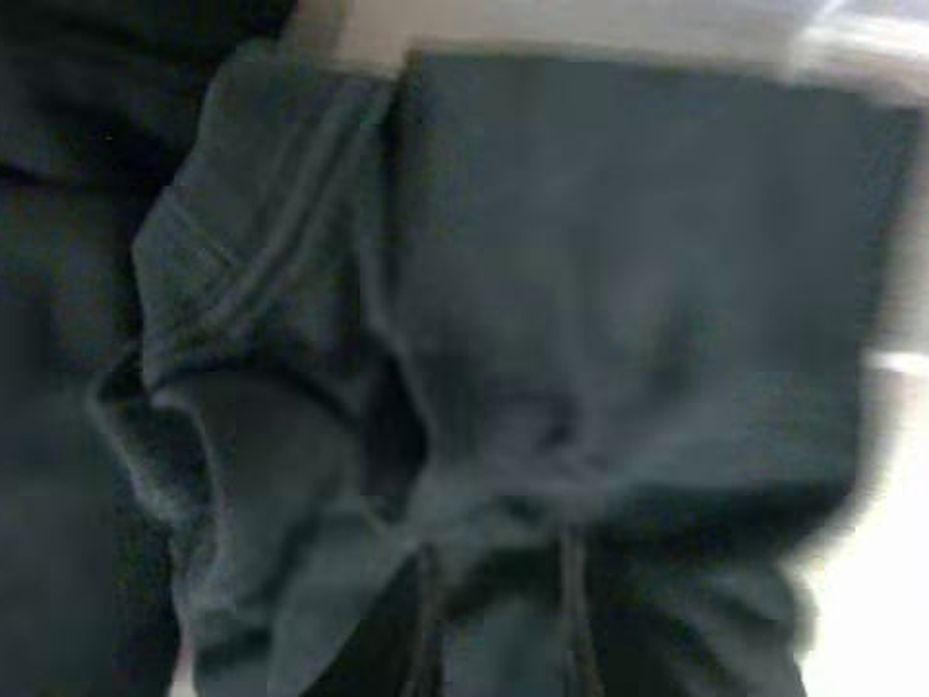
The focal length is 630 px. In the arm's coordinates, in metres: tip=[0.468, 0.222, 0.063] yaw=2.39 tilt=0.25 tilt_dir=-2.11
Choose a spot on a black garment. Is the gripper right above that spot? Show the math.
Black garment: pixel (477, 397)
Where the gripper would land: (489, 475)
Error right in the image ~ -0.003 m
Error up in the image ~ 0.016 m
Image right, in the arm's axes = (cos(yaw), sin(yaw)) = (cos(2.39), sin(2.39)) = (-0.731, 0.683)
Image up, in the arm's axes = (-sin(yaw), cos(yaw)) = (-0.683, -0.731)
Move = error right * image right + error up * image up = -0.003 * (-0.731, 0.683) + 0.016 * (-0.683, -0.731) = (-0.009, -0.014) m
Target = tip + move = (0.468, 0.222) + (-0.009, -0.014) = (0.459, 0.208) m
Distance to move = sqrt((-0.009)**2 + (-0.014)**2) = 0.017 m
Lined up (within 0.02 m)? 0.017 < 0.02, so yes
